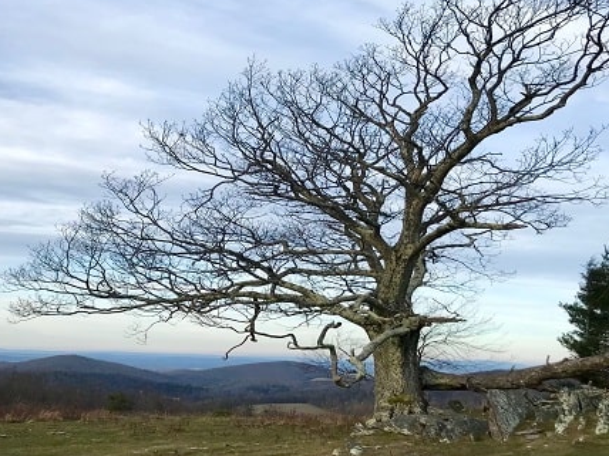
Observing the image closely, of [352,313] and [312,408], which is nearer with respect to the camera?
[352,313]

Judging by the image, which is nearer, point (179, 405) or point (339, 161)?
point (339, 161)

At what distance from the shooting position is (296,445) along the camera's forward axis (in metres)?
16.2

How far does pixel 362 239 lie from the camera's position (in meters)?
18.7

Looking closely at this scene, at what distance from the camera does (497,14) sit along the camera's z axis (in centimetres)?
1688

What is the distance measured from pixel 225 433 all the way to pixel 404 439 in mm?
5941

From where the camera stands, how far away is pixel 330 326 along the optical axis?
15.1m

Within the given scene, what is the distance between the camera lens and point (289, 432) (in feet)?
63.4

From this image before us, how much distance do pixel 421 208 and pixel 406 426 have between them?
4.85m

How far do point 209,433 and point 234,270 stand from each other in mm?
4928

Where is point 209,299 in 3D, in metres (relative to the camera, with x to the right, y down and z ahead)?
(-2.12, 1.60, 17.53)

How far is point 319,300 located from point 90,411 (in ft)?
47.6

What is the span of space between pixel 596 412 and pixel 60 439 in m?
12.5

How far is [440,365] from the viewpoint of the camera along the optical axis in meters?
19.0

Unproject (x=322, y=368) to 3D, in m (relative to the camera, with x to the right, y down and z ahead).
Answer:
(0.36, 2.99, 16.83)

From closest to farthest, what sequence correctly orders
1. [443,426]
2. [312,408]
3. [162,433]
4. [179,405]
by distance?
[443,426]
[162,433]
[312,408]
[179,405]

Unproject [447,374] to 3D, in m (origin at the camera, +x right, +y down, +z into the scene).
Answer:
(3.30, 3.42, 18.82)

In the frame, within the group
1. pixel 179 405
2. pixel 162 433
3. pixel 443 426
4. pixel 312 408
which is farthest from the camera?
pixel 179 405

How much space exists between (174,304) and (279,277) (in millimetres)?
2456

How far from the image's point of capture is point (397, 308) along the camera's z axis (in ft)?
58.9

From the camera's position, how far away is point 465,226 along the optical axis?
17.2 m

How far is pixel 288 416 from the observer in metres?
24.7

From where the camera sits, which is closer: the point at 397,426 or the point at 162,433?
the point at 397,426
